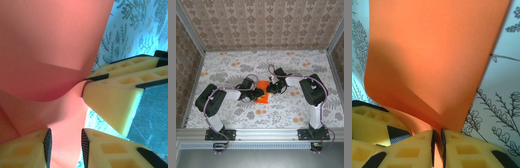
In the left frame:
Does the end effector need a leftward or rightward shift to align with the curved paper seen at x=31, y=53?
left

